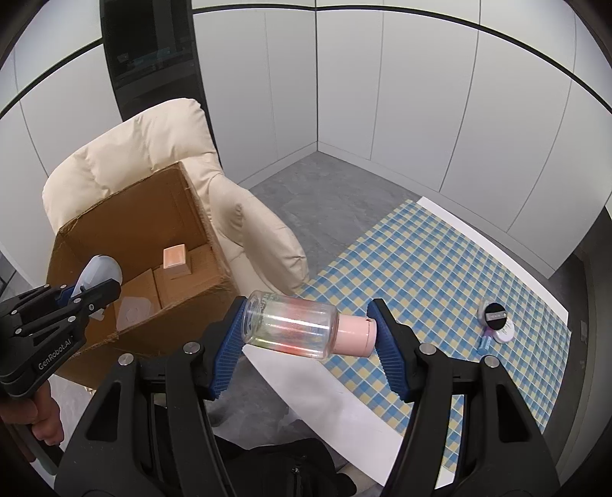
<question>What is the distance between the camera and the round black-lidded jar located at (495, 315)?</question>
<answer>The round black-lidded jar located at (495, 315) sits about 29.5 centimeters away.</answer>
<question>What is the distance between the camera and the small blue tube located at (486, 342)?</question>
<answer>The small blue tube located at (486, 342) sits about 28.0 centimeters away.</answer>
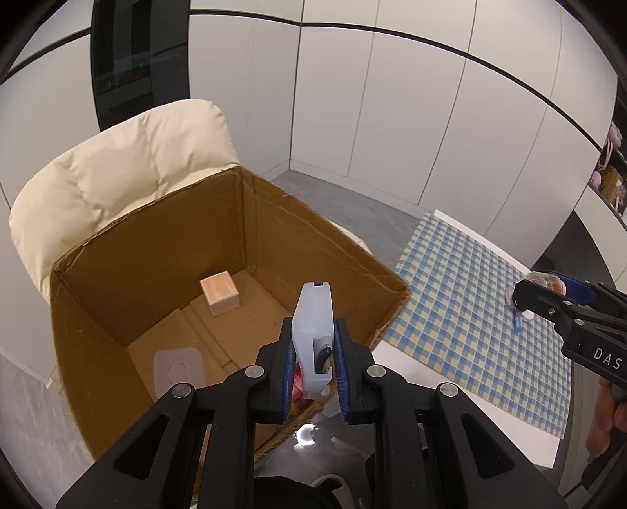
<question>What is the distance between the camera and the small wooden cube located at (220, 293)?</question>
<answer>The small wooden cube located at (220, 293) sits about 35.6 centimeters away.</answer>
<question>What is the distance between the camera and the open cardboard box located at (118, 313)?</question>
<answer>The open cardboard box located at (118, 313) sits about 26.2 centimeters away.</answer>
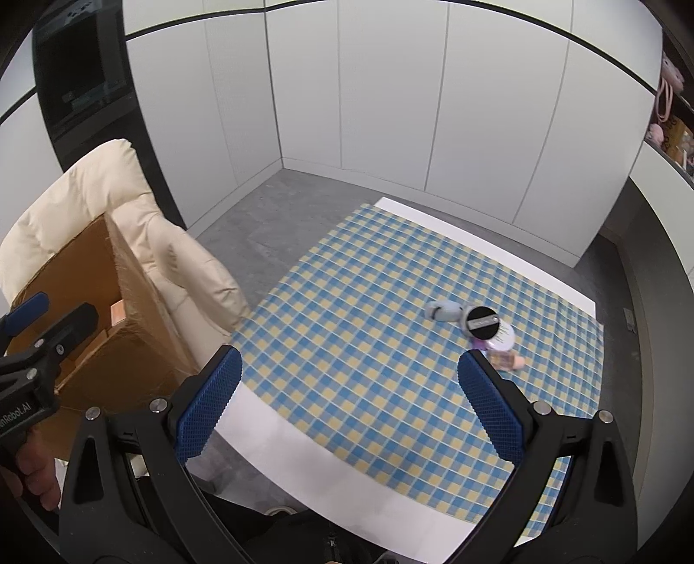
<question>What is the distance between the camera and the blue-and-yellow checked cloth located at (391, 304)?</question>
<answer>The blue-and-yellow checked cloth located at (391, 304) sits about 39.9 centimeters away.</answer>
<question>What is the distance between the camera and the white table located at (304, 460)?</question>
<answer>The white table located at (304, 460) sits about 25.7 centimeters away.</answer>
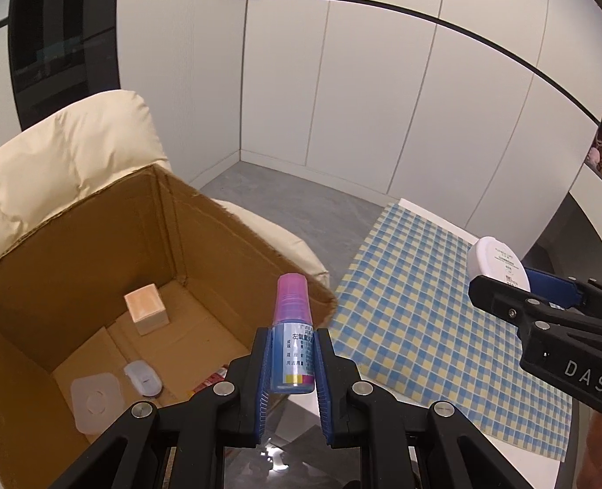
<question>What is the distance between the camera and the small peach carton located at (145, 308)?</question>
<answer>The small peach carton located at (145, 308) sits about 32.2 centimeters away.</answer>
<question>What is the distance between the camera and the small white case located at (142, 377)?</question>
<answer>The small white case located at (142, 377) sits about 27.7 centimeters away.</answer>
